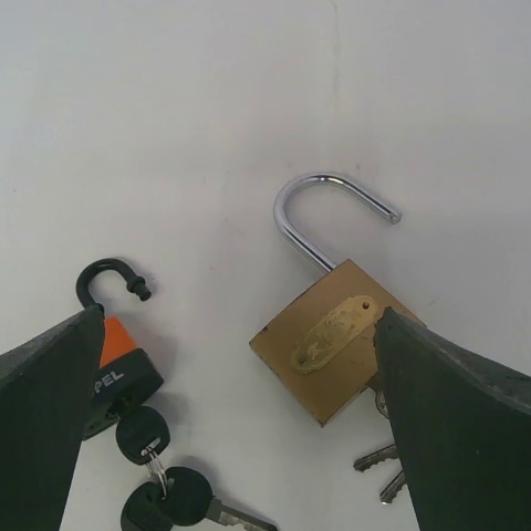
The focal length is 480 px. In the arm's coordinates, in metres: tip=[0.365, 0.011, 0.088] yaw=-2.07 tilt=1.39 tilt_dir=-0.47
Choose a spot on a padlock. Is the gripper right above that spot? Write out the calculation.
Padlock: pixel (313, 343)
Spot straight below the gripper: (268, 389)
Error right in the picture ~ 0.023 m
Error up in the picture ~ 0.017 m
Picture right, in the arm's axes = (cos(yaw), sin(yaw)) = (cos(-2.07), sin(-2.07)) = (-0.479, -0.878)
Picture up, in the arm's axes = (-sin(yaw), cos(yaw)) = (0.878, -0.479)
Move = error right * picture right + error up * picture up = 0.023 * (-0.479, -0.878) + 0.017 * (0.878, -0.479) = (0.004, -0.028) m
Goal = tip + move = (0.365, 0.011) + (0.004, -0.028) = (0.369, -0.017) m
Length of the move = sqrt(0.004**2 + (-0.028)**2) = 0.028 m
Lined up (within 0.02 m)? 0.028 >= 0.02, so no
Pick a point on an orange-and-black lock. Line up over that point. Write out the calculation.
Orange-and-black lock: pixel (127, 382)
Spot straight below the gripper: (268, 389)
Error right in the picture ~ -0.061 m
Error up in the picture ~ -0.001 m
Picture right, in the arm's axes = (cos(yaw), sin(yaw)) = (cos(-2.07), sin(-2.07)) = (-0.479, -0.878)
Picture up, in the arm's axes = (-sin(yaw), cos(yaw)) = (0.878, -0.479)
Move = error right * picture right + error up * picture up = -0.061 * (-0.479, -0.878) + (-0.001) * (0.878, -0.479) = (0.028, 0.054) m
Goal = tip + move = (0.365, 0.011) + (0.028, 0.054) = (0.393, 0.065) m
Length of the move = sqrt(0.028**2 + 0.054**2) = 0.061 m
Lined up already (within 0.02 m)? 0.061 >= 0.02, so no
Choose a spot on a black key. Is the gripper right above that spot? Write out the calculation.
Black key: pixel (144, 436)
Spot straight below the gripper: (268, 389)
Error right in the picture ~ -0.052 m
Error up in the picture ~ -0.023 m
Picture right, in the arm's axes = (cos(yaw), sin(yaw)) = (cos(-2.07), sin(-2.07)) = (-0.479, -0.878)
Picture up, in the arm's axes = (-sin(yaw), cos(yaw)) = (0.878, -0.479)
Move = error right * picture right + error up * picture up = -0.052 * (-0.479, -0.878) + (-0.023) * (0.878, -0.479) = (0.005, 0.057) m
Goal = tip + move = (0.365, 0.011) + (0.005, 0.057) = (0.370, 0.068) m
Length of the move = sqrt(0.005**2 + 0.057**2) = 0.057 m
Lined up (within 0.02 m)? 0.057 >= 0.02, so no
